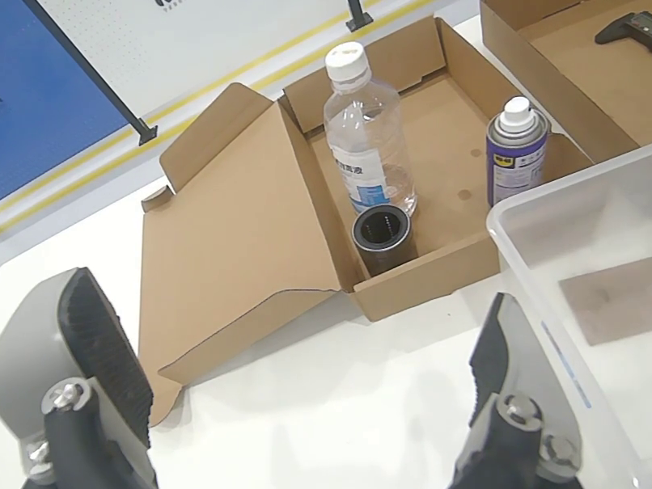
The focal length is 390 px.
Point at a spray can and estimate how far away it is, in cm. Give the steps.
Pixel: (517, 137)
Endpoints: (486, 151), (545, 151)
Span in the image = 545 - 486 = 59 px
True span ≈ 4.4 cm
Depth = focal length * true span / span in the image = 390 * 4.4 / 59 = 29.1 cm
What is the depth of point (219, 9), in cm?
207.3
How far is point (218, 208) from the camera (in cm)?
48.2
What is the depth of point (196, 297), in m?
0.433
